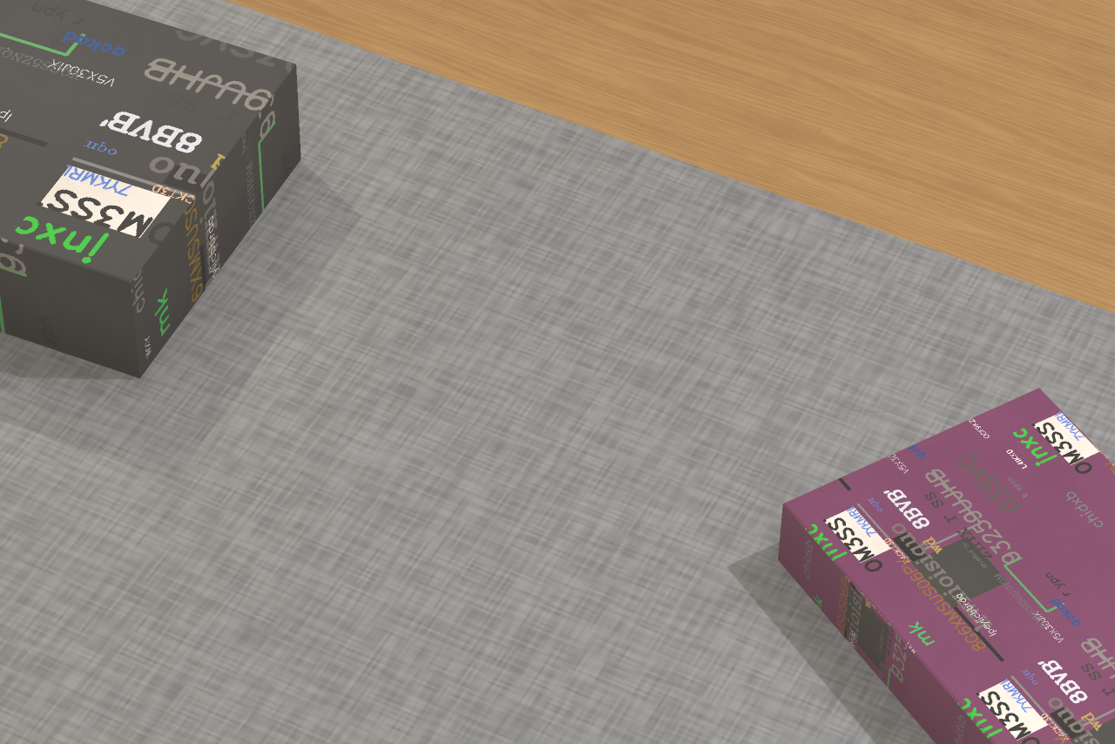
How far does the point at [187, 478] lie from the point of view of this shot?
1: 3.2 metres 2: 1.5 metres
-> 2
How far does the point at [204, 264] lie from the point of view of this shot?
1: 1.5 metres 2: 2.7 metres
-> 1
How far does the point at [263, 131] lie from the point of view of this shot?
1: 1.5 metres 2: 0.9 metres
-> 1
